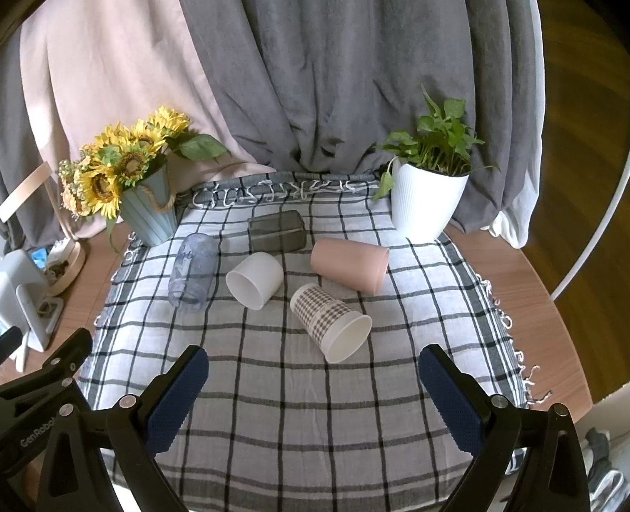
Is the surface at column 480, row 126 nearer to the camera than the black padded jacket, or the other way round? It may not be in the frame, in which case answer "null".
null
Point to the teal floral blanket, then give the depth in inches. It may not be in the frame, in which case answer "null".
null
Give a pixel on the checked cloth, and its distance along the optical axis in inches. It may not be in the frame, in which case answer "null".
column 292, row 403, 10.5 inches
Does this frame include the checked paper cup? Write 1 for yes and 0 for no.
1
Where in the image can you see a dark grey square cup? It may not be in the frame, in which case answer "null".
column 276, row 234
